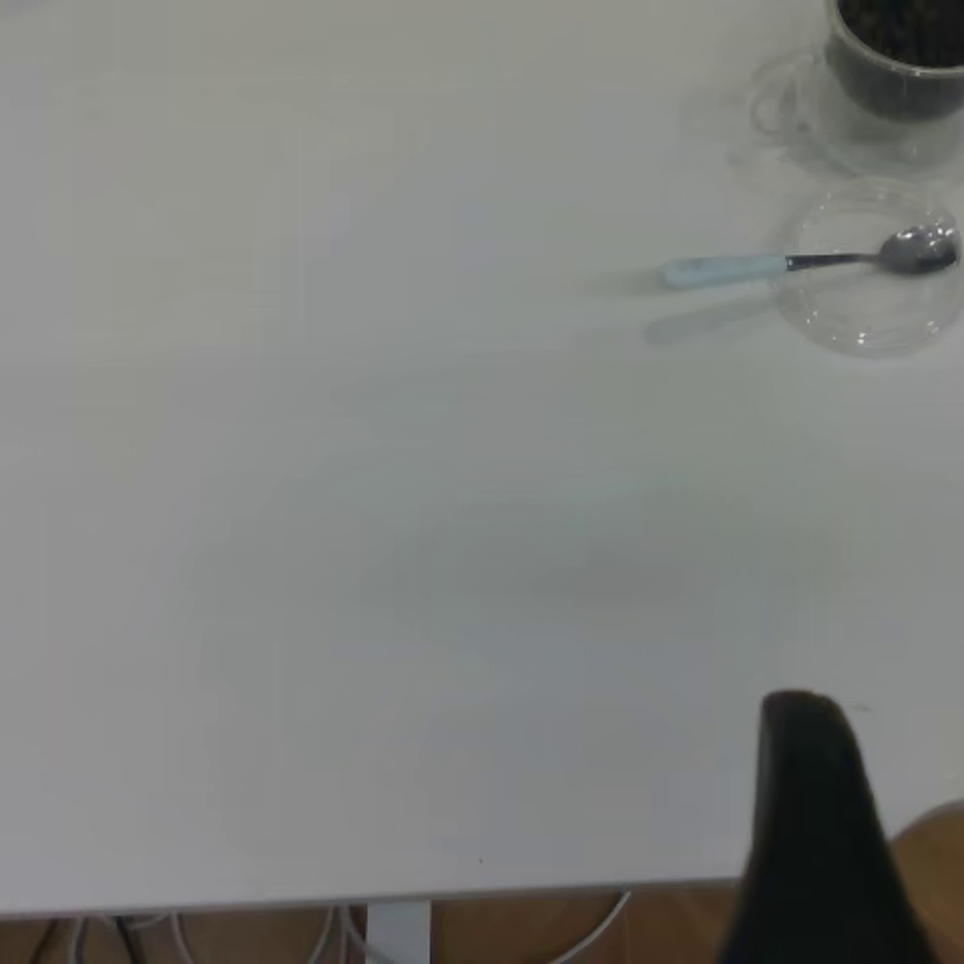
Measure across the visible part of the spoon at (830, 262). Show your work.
Physical size ≈ 13.1 cm
Endpoints: (669, 286), (959, 244)
Size in pixels = √((959 - 669)² + (286 - 244)²) = 293 px
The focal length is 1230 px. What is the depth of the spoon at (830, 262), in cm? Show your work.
Distance from the camera = focal length × physical size / size in pixels = 1230 × 13.1 / 293 = 55.0 cm
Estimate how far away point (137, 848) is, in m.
0.448
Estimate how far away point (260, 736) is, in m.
0.465
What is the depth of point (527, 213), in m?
0.569
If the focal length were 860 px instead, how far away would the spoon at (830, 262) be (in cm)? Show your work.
Distance from the camera = focal length × physical size / size in pixels = 860 × 13.1 / 293 = 38.5 cm
